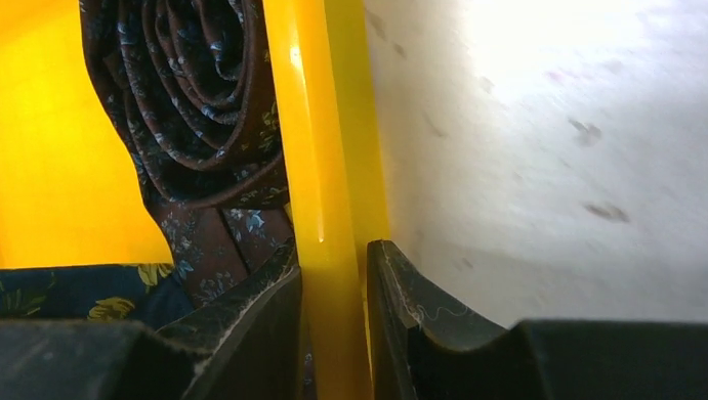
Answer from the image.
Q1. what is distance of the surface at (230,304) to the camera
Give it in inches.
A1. 3.4 inches.

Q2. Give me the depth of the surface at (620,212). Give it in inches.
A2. 5.0 inches.

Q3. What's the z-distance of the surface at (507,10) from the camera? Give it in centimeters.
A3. 13.4 centimeters.

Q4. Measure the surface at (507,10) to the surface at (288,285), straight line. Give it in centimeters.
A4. 10.4 centimeters.

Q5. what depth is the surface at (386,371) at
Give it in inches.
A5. 3.7 inches.

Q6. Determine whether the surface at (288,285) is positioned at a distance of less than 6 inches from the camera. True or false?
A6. True.

